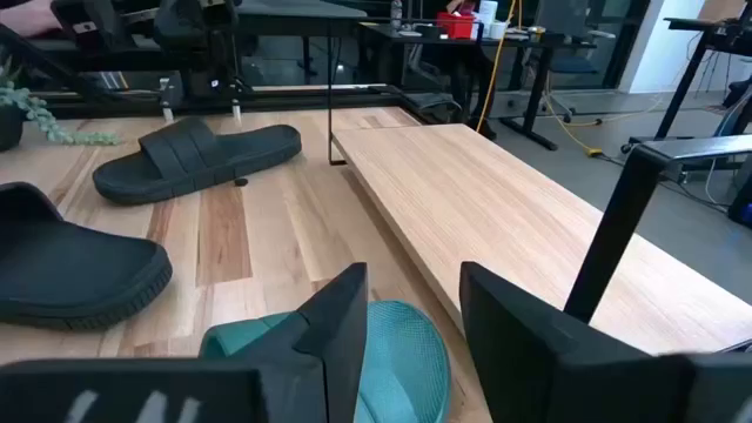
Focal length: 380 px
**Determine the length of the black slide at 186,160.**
0.236 m

